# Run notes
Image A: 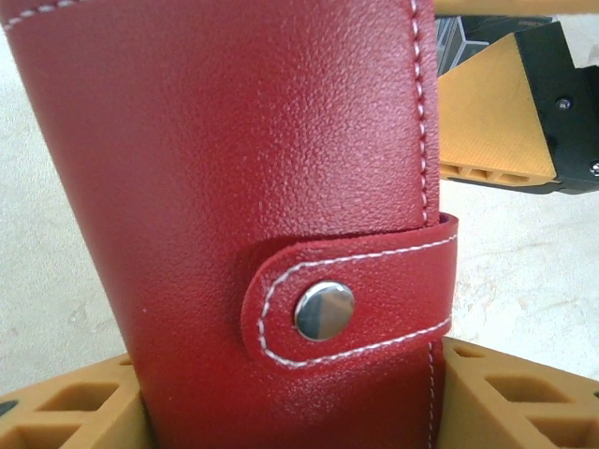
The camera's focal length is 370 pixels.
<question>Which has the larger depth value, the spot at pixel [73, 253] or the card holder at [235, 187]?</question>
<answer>the spot at pixel [73, 253]</answer>
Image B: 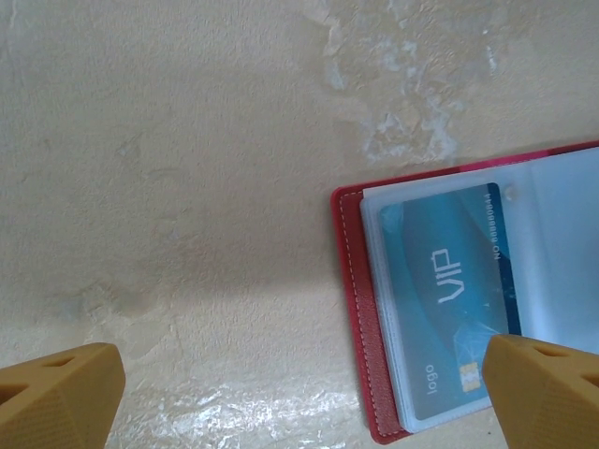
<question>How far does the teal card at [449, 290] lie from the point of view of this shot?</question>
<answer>about 143 millimetres</answer>
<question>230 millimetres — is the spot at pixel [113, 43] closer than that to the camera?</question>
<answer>yes</answer>
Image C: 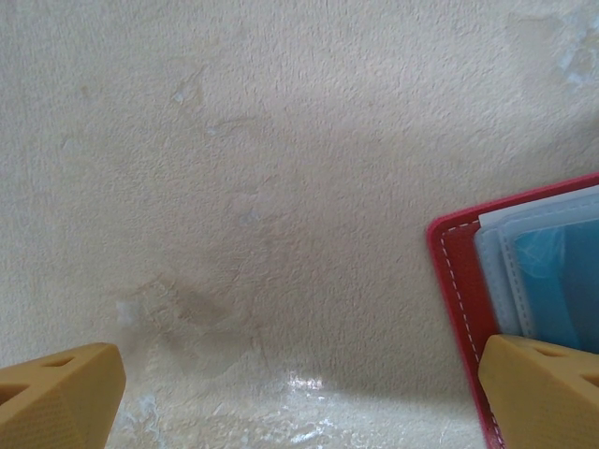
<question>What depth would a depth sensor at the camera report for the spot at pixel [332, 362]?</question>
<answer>about 100 millimetres</answer>
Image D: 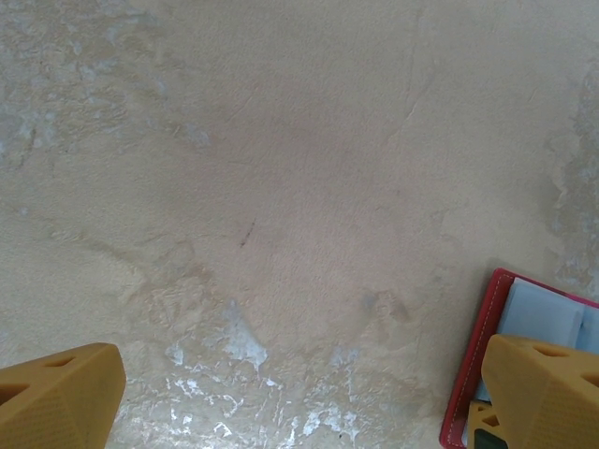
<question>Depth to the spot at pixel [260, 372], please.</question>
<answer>about 177 millimetres</answer>
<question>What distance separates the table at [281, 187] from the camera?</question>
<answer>about 181 millimetres</answer>
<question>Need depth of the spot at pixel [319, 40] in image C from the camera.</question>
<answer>about 88 millimetres</answer>
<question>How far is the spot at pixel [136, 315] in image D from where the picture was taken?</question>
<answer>about 164 millimetres</answer>
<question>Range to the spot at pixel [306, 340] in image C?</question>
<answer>about 99 millimetres</answer>
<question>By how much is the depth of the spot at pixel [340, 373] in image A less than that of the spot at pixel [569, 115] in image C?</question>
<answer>24 millimetres</answer>
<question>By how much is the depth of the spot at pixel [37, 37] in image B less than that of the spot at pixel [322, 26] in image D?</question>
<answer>61 millimetres</answer>
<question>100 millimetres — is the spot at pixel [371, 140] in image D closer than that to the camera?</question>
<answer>no</answer>
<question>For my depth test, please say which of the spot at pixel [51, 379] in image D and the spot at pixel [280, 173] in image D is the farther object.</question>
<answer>the spot at pixel [280, 173] in image D</answer>
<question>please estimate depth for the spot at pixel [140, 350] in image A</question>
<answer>about 62 millimetres</answer>
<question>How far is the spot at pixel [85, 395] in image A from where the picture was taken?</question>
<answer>about 72 millimetres</answer>
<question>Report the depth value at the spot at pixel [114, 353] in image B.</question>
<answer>about 92 millimetres</answer>
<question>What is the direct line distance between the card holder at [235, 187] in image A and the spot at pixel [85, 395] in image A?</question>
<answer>about 55 millimetres</answer>
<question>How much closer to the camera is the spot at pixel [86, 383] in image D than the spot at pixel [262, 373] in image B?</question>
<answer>64 millimetres</answer>
